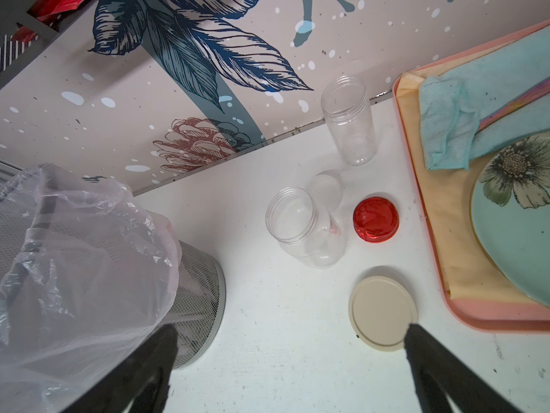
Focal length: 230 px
Please report the distance between the lens and the point at (249, 120). Report lengths in m. Answer in a sentence.

Relative to the camera, the point at (249, 120) sits at a depth of 0.514 meters.

Is the point at (481, 153) more distant from the camera than 0.12 meters?

yes

How far back from the lens is the point at (289, 386) (m)? Answer in a sentence.

From the look of it, the point at (289, 386) is 0.311 meters from the camera.

